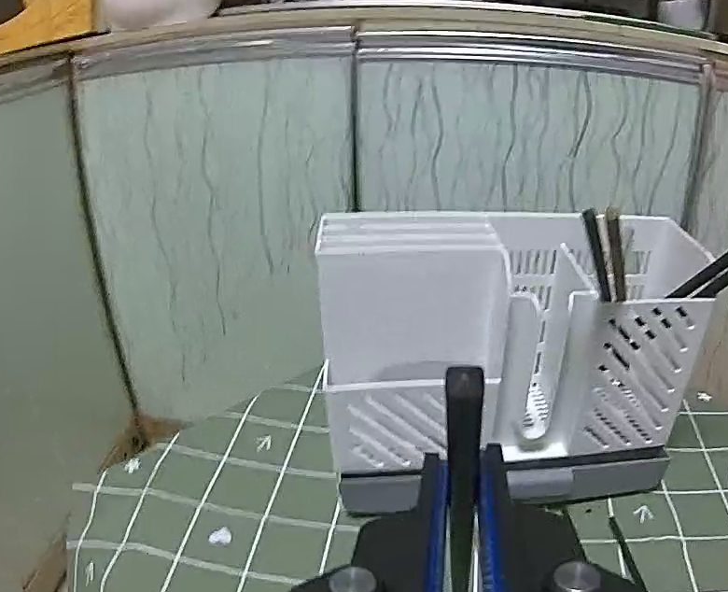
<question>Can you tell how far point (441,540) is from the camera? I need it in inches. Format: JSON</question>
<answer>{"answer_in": 3.5}</answer>
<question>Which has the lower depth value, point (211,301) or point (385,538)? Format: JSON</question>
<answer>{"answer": "point (385,538)"}</answer>
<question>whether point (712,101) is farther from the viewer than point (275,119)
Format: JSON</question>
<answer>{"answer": false}</answer>
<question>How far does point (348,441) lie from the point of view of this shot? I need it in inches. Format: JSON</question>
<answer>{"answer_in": 13.7}</answer>
